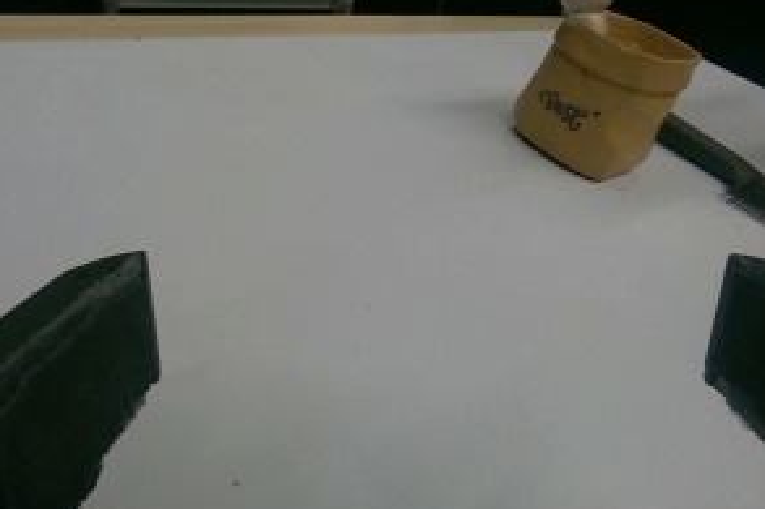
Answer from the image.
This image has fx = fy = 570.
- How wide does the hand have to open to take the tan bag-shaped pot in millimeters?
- 75 millimeters.
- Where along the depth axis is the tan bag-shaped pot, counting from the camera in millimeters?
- 304 millimeters.
